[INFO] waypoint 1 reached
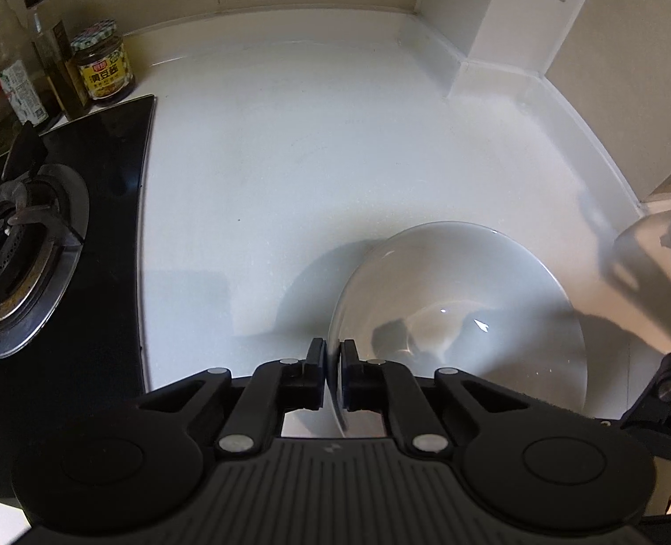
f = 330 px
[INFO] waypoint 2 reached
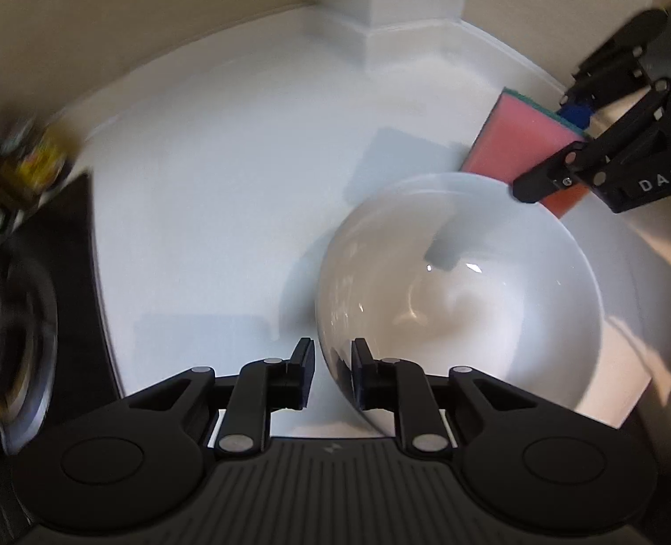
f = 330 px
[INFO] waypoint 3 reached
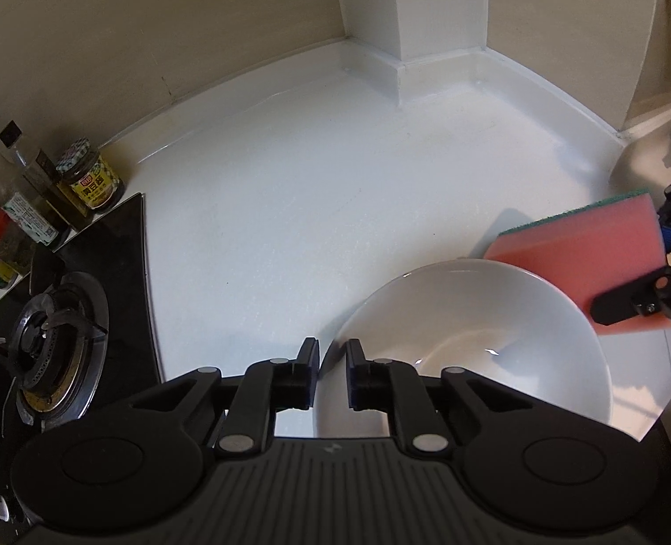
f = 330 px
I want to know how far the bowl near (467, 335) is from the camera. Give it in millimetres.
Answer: 200 millimeters
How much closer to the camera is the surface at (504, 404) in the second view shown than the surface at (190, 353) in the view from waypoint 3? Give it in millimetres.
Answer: 181 millimeters
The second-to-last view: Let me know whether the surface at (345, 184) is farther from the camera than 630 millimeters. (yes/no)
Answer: No
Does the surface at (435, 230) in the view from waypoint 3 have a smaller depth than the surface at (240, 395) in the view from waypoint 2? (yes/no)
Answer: No
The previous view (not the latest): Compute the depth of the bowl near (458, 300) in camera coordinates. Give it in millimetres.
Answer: 188 millimeters
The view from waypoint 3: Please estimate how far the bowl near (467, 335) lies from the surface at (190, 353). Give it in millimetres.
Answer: 217 millimeters
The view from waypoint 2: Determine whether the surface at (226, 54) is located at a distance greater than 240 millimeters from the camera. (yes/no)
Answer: Yes
